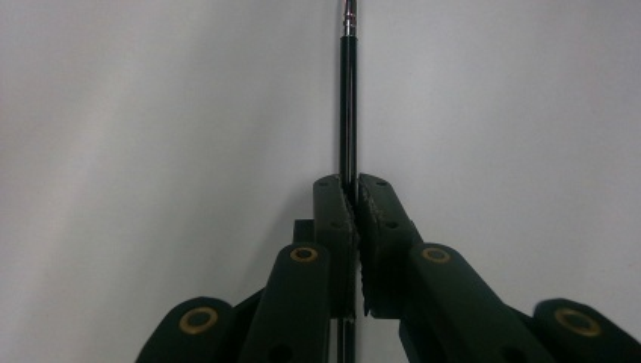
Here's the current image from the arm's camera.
What's the distance from my viewpoint to the spot at pixel x=555, y=183?
4.3 inches

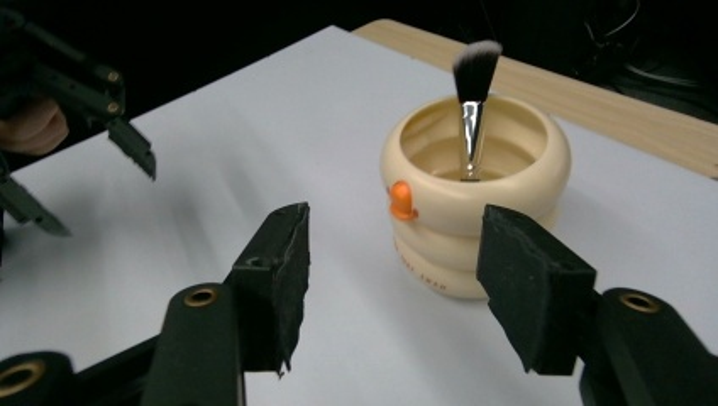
What's the distance from my viewpoint to the spot at pixel x=280, y=383?
9.0 inches

